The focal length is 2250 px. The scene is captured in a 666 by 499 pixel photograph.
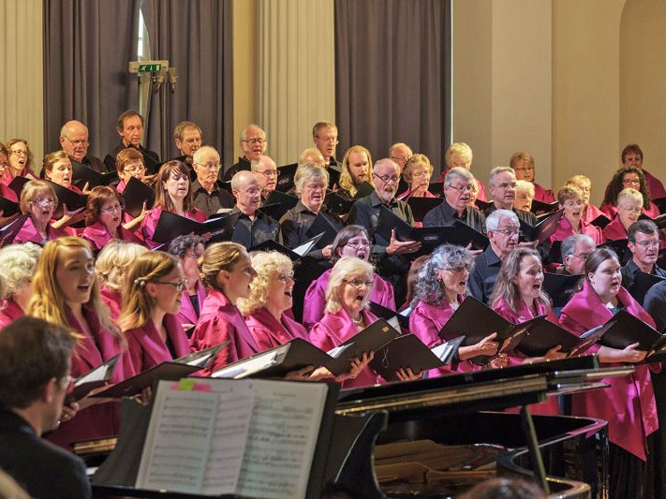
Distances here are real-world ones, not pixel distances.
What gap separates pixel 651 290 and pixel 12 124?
18.5ft

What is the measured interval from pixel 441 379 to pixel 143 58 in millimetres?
12262

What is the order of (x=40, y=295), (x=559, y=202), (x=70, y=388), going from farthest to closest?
(x=559, y=202)
(x=40, y=295)
(x=70, y=388)

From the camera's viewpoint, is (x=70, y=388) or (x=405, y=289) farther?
(x=405, y=289)

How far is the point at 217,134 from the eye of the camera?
60.4 ft

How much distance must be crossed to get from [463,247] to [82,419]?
4.04 m

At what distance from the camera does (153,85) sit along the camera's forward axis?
17765mm

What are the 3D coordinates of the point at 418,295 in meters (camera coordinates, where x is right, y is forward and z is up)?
(0.38, 10.02, -0.20)

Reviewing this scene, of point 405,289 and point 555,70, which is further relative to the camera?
point 555,70

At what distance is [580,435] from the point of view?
726 cm

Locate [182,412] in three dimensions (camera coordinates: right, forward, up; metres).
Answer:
(-0.34, 5.01, -0.36)

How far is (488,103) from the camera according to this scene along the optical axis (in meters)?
20.0

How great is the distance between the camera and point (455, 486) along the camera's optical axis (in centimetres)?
633

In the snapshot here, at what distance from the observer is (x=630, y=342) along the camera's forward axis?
975 cm

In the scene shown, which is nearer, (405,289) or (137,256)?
(137,256)

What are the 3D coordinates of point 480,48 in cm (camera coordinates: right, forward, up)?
(132, 2025, 181)

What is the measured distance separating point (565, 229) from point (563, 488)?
825cm

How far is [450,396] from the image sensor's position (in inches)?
236

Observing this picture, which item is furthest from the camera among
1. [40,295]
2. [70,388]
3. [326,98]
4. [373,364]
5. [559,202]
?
[326,98]

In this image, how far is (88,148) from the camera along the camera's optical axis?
676 inches

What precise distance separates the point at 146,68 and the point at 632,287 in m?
6.65

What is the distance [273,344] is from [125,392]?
2469mm

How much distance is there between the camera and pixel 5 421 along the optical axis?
13.8 feet
